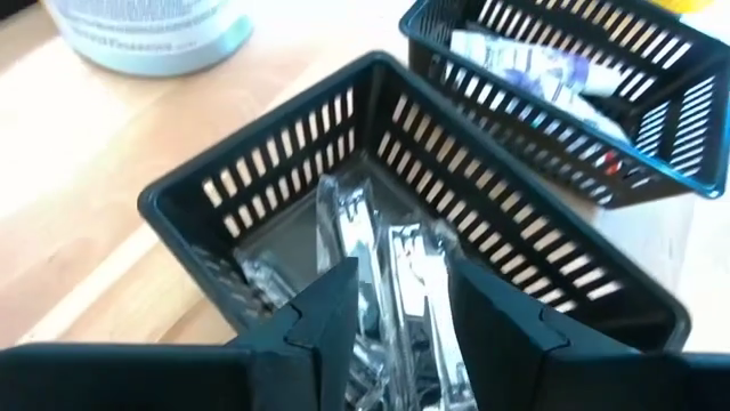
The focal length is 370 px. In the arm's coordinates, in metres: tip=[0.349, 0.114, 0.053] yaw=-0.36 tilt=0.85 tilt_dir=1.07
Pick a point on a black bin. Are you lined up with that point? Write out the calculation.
Black bin: at (667, 103)
Where the gripper would land if lowered vertically: (377, 306)
Error right in the image ≈ 0.171 m
Error up in the image ≈ 0.121 m
Image right, in the arm's axes = (cos(yaw), sin(yaw)) = (cos(-0.36), sin(-0.36)) = (0.936, -0.352)
Image up, in the arm's axes = (-sin(yaw), cos(yaw)) = (0.352, 0.936)
Move = error right × image right + error up × image up = 0.171 × (0.936, -0.352) + 0.121 × (0.352, 0.936) = (0.203, 0.053) m
New position = tip + move = (0.349, 0.114) + (0.203, 0.053) = (0.552, 0.167) m
Distance to move = √(0.203² + 0.053²) = 0.210 m
Lined up (within 0.02 m)? 0.210 ≥ 0.02, so no
